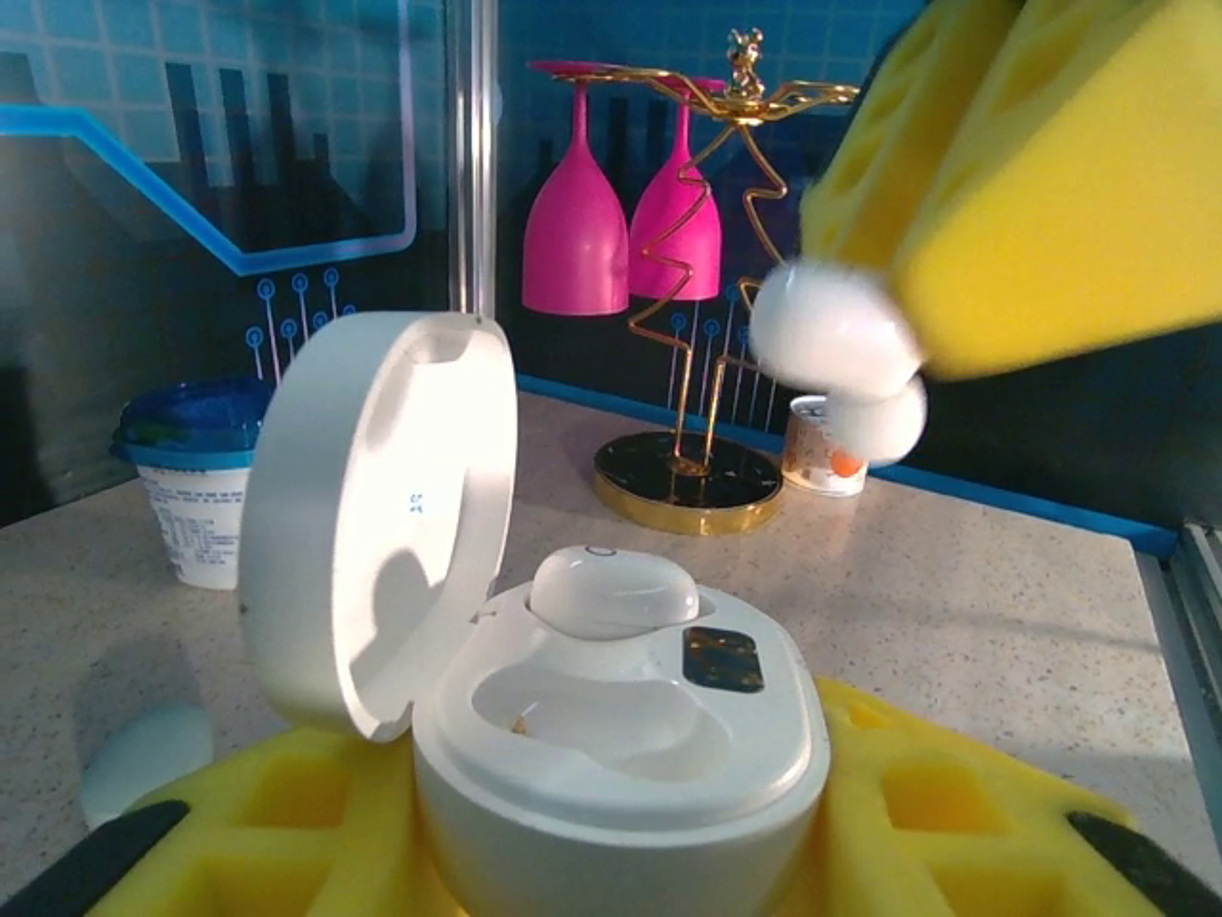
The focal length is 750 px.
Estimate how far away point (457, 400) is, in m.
0.09
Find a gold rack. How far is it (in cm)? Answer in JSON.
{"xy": [697, 469], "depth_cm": 60.6}
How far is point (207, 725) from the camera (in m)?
0.33
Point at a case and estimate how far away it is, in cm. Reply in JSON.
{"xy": [621, 765], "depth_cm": 6.1}
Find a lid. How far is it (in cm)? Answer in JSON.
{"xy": [384, 526], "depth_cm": 7.4}
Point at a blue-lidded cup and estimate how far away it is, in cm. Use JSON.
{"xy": [191, 478], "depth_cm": 40.5}
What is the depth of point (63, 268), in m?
0.50
